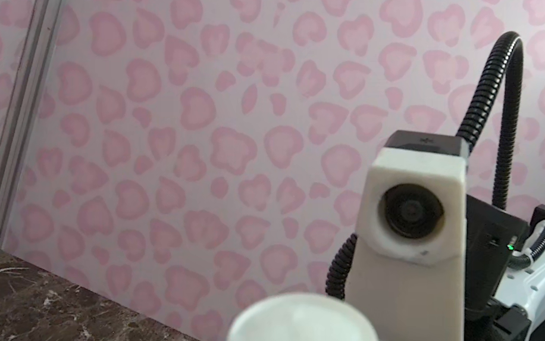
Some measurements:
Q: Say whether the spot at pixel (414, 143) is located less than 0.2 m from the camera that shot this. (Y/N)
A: Y
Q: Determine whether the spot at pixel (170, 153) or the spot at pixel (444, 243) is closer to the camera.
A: the spot at pixel (444, 243)
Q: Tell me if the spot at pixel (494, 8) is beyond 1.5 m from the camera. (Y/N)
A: N
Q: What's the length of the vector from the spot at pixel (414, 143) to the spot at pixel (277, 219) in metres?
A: 0.603 m
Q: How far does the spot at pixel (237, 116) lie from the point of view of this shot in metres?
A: 0.733 m
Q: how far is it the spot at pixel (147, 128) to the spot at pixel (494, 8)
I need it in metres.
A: 0.635 m
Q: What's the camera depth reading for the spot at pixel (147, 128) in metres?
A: 0.755 m
